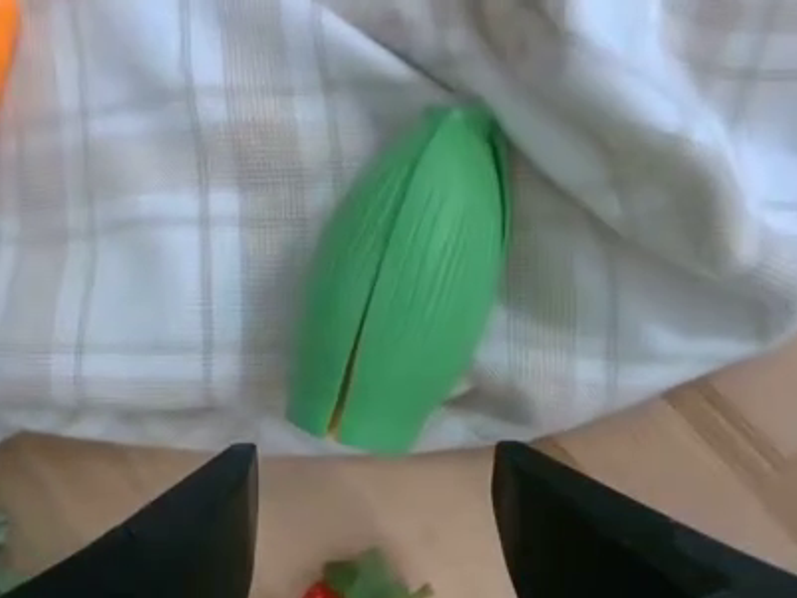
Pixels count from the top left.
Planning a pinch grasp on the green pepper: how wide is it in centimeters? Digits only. 4.8
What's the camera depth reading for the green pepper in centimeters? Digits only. 14.9
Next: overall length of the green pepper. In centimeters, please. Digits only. 8.7
